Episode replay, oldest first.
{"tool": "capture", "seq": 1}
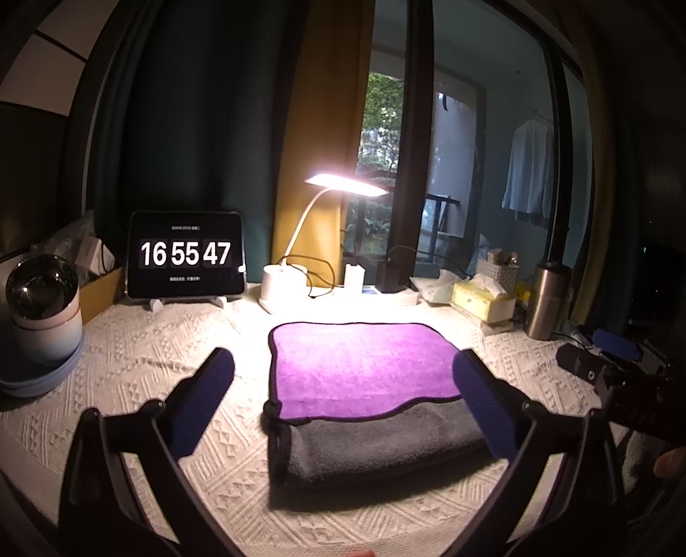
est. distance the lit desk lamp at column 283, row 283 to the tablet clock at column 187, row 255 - 20.1 cm
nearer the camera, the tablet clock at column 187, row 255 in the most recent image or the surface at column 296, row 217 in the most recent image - the tablet clock at column 187, row 255 in the most recent image
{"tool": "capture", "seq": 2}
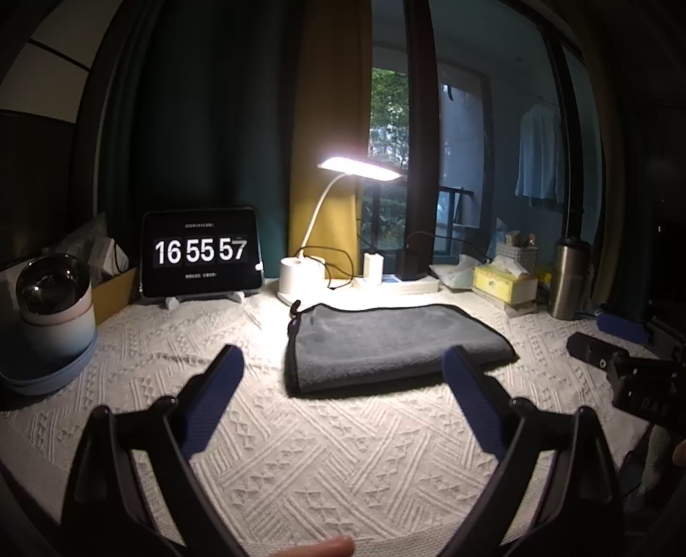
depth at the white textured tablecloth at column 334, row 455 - 17.3 cm
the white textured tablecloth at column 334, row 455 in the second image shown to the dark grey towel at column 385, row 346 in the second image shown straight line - 17.4 cm
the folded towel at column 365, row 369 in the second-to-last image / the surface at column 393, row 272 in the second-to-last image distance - 28.5 cm
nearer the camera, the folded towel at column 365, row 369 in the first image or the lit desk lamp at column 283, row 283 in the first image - the folded towel
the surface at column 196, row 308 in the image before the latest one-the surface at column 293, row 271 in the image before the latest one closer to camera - the surface at column 196, row 308 in the image before the latest one
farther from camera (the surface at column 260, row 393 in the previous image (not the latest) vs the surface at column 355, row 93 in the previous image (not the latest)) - the surface at column 355, row 93 in the previous image (not the latest)
